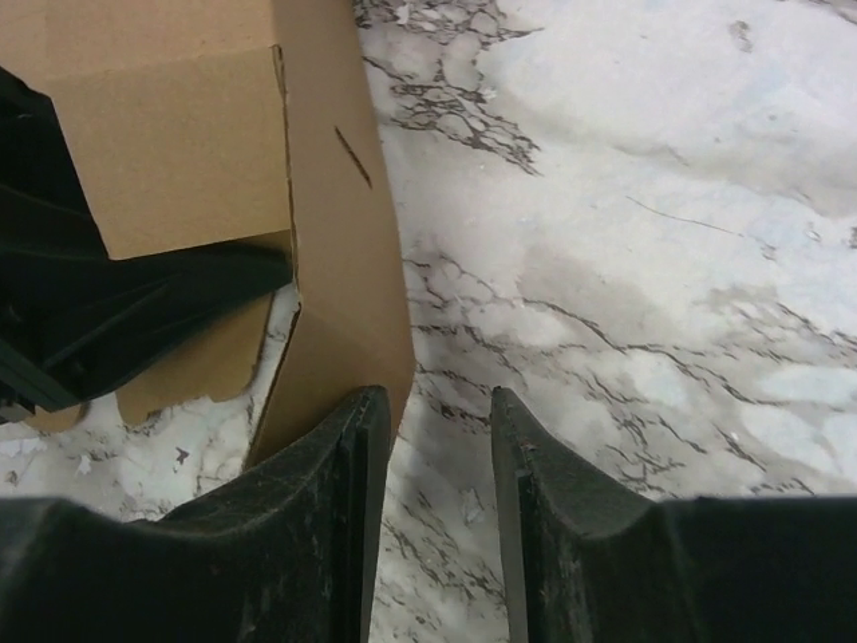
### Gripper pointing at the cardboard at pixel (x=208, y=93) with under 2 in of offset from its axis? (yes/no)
No

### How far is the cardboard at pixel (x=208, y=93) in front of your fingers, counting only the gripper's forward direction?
3.6 cm

